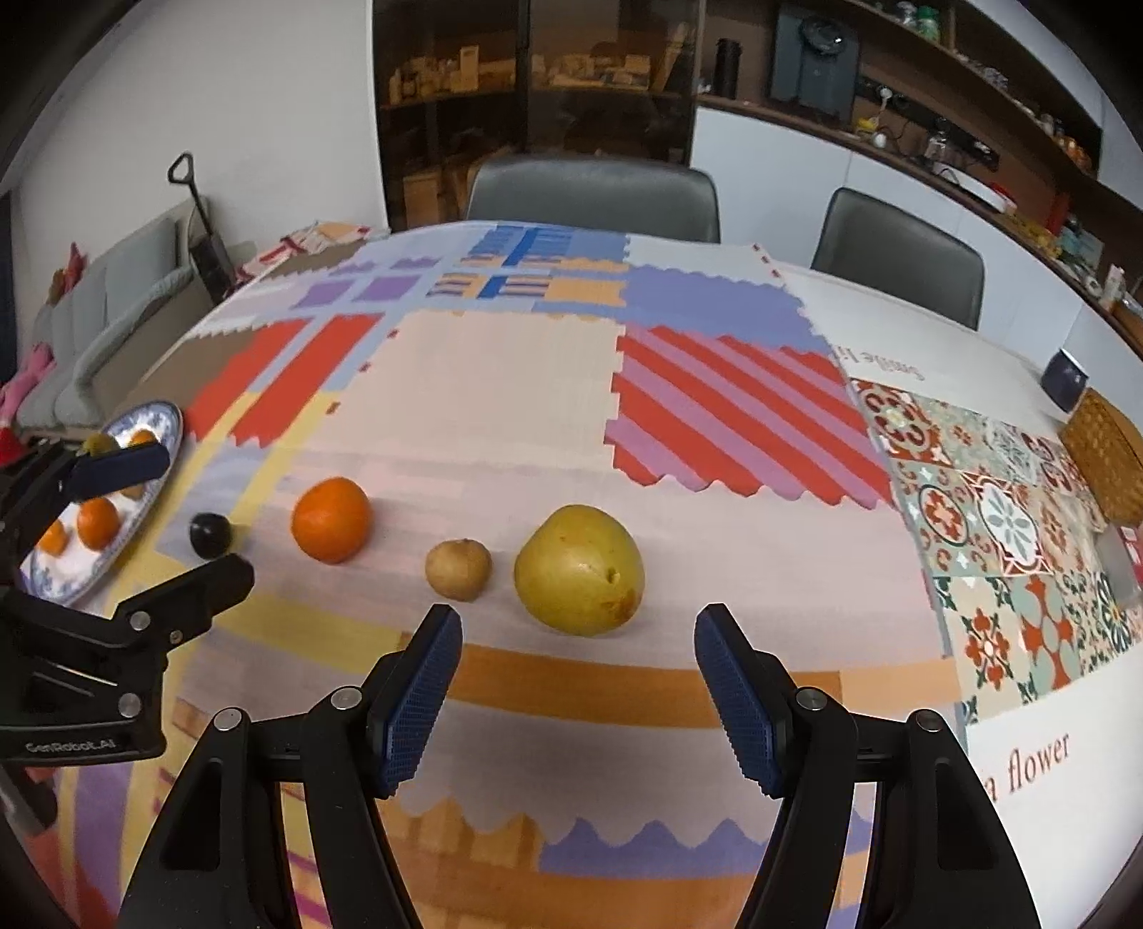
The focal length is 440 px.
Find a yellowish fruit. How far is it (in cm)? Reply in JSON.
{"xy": [577, 575], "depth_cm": 14.6}
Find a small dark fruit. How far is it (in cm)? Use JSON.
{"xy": [212, 534], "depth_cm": 17.3}
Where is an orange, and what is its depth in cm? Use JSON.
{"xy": [331, 524], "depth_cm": 17.0}
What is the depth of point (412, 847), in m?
0.114
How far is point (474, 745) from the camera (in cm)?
14.3
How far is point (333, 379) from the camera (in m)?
0.287
